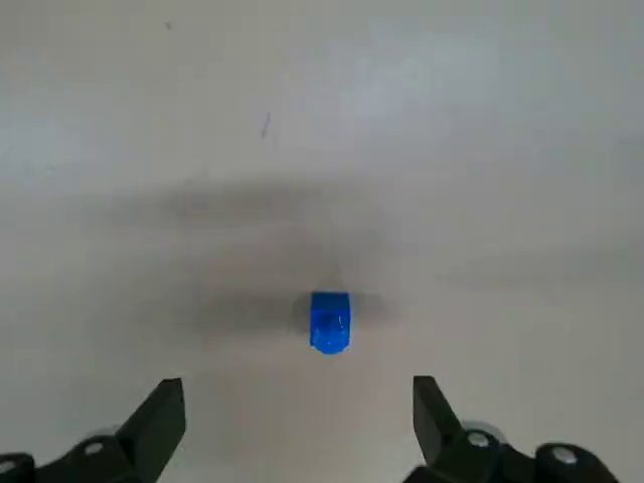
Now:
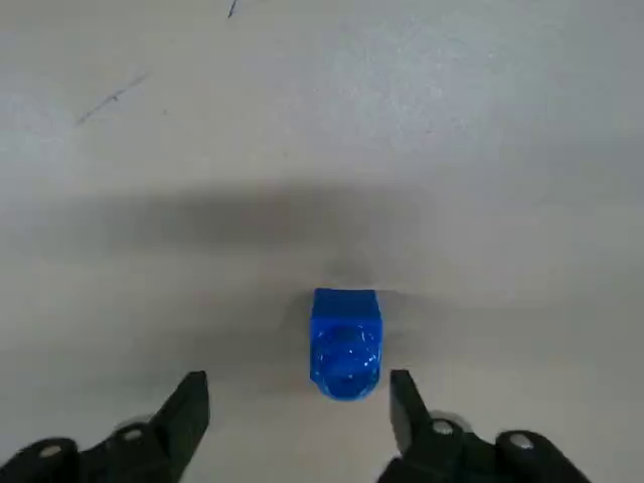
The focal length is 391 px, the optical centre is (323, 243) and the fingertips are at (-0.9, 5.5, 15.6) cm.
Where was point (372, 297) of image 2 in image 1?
[345, 299]
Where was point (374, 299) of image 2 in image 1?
[348, 300]
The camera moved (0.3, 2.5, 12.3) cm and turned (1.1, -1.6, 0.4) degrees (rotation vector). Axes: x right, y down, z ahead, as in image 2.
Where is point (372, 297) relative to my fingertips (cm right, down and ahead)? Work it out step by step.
Same point in image 1: (345, 299)
Lens distortion: small
With the camera's turn undone = (345, 299) rotated by (-1.1, 1.6, -0.4) degrees = (356, 307)
Disparity in x = 356 − 372 = -16 px
Pixels from centre = 356 − 323 = 33 px
Depth = (focal length × move right − pixels from centre × move ahead) / disparity = (391 × 0.3 − 33 × 12.3) / (-16) = (117.3 − 405.9) / (-16) = -288.6 / (-16) = 18.0 cm
Right of the camera = (x − centre x) × depth / focal length = (372 − 323) × 18.0 / 391 = 2.3 cm
Down from the camera = (y − centre y) × depth / focal length = (297 − 243) × 18.0 / 391 = 2.5 cm
Offset = (right, down, depth) − fingertips = (2.3, 2.5, 18.0) − (-0.9, 5.5, 15.6) = (3.2, -3.0, 2.4) cm
Between the fingers? no
